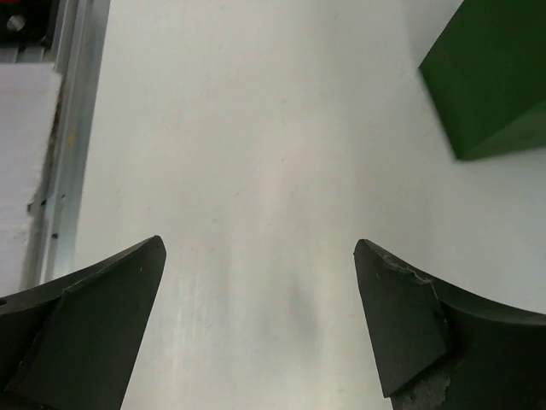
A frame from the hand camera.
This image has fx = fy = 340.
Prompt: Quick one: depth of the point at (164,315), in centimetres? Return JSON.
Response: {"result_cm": 30.2}

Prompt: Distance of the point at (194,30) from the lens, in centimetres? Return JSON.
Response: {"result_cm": 38.7}

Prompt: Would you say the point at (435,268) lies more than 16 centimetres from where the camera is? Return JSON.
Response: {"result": true}

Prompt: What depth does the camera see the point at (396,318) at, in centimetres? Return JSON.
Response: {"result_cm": 10.4}

